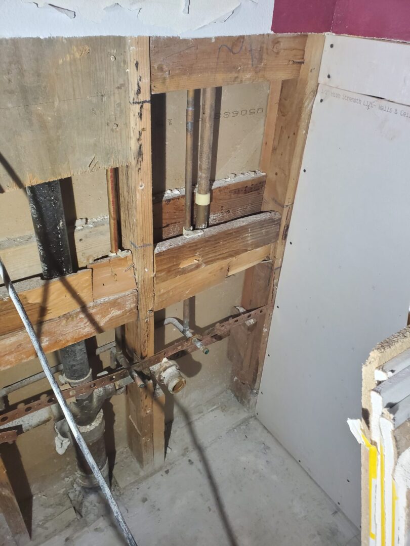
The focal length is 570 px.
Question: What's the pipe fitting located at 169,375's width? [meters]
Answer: 0.06 metres

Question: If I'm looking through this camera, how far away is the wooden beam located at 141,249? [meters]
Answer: 1.24 metres

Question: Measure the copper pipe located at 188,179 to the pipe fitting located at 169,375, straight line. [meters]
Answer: 0.49 metres

